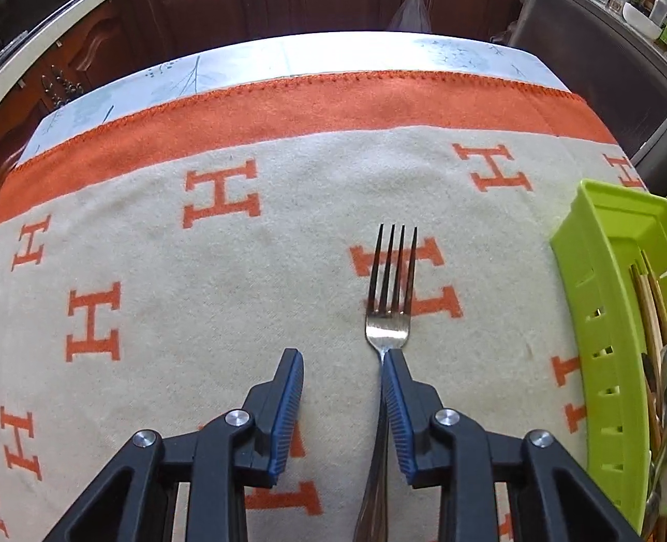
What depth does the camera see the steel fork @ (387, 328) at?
141 mm.

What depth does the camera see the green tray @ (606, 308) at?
111 mm.

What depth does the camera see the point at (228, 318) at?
144 mm.

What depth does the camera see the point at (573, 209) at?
134 mm.

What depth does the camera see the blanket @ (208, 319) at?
143 mm.

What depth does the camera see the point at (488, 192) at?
176 mm.

